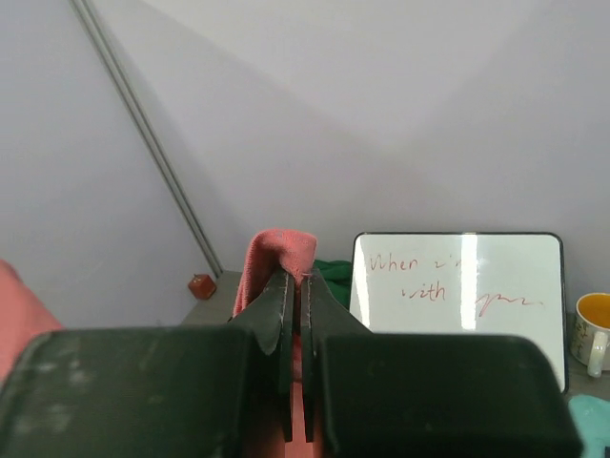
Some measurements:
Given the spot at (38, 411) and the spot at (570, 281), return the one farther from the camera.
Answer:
The spot at (570, 281)
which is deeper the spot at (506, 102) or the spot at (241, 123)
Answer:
The spot at (241, 123)
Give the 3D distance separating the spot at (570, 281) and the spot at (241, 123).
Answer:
Around 77.7 centimetres
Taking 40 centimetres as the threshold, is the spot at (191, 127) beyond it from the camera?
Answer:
Yes
